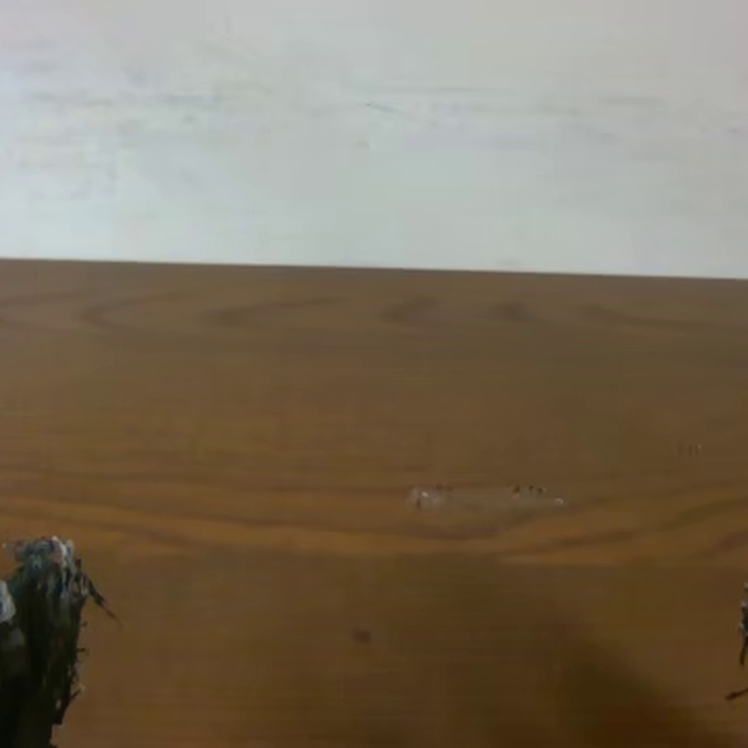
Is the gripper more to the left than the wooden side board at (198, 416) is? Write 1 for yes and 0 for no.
0

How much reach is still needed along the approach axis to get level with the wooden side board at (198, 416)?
The wooden side board at (198, 416): 0.291 m.

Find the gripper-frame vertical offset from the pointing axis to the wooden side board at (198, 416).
Shift 0.126 m down.

